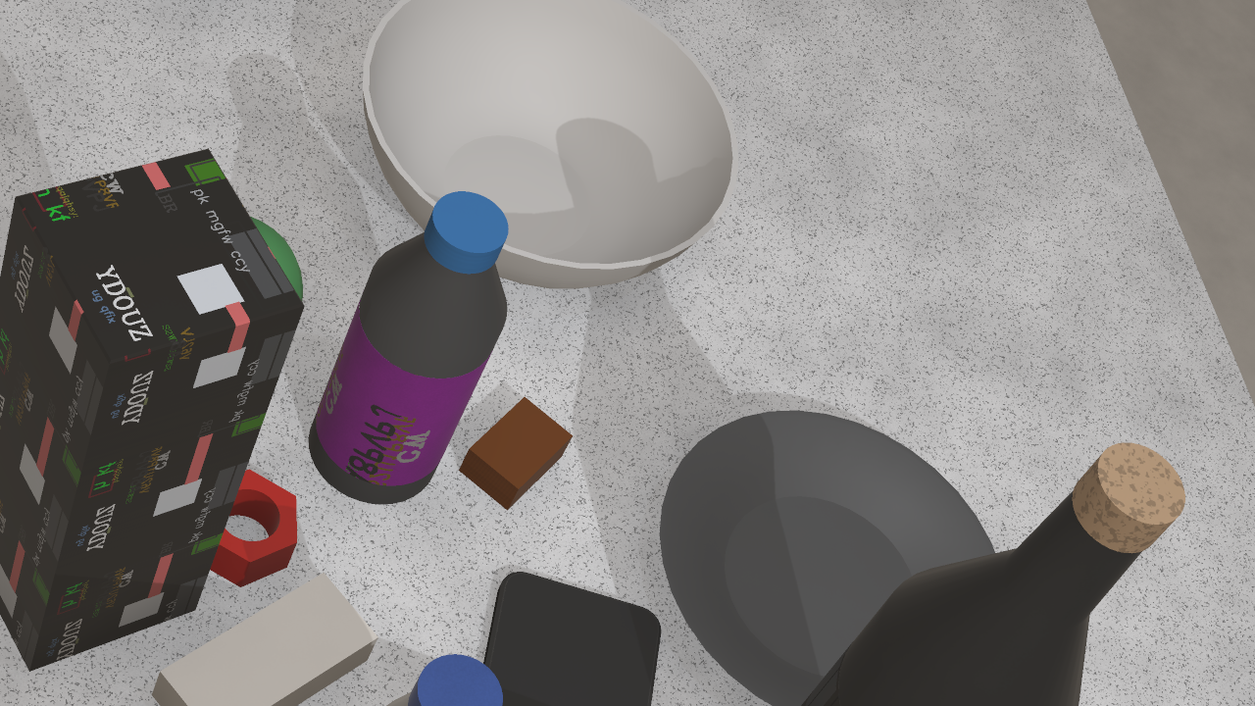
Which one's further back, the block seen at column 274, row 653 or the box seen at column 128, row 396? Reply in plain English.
The block is the farther one.
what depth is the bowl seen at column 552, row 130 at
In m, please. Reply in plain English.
I'd estimate 1.136m.
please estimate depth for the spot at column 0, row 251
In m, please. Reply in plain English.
0.996m, roughly.
